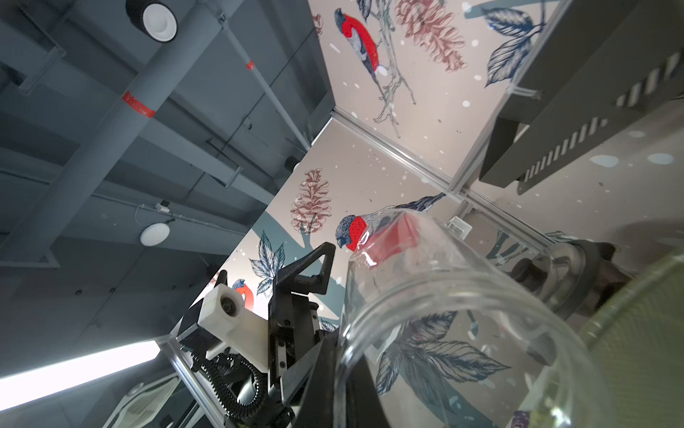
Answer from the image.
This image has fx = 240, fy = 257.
> From where the camera stands, is point (594, 350) or point (590, 144) closer?
point (594, 350)
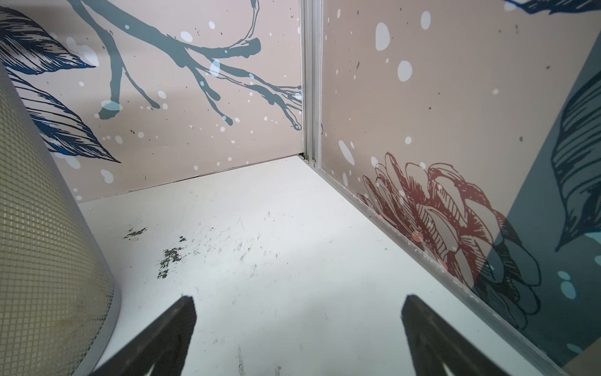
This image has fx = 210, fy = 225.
> From where the camera stands, is point (449, 127) or point (259, 219) closer?
point (449, 127)
